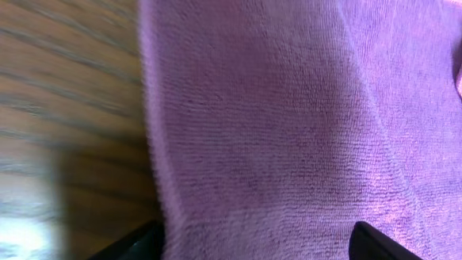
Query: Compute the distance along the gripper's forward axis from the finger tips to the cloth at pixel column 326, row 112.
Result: approx. 0.053m
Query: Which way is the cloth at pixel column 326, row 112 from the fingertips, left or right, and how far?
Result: 0.037m to the right
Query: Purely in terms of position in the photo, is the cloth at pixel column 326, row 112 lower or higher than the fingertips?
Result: higher
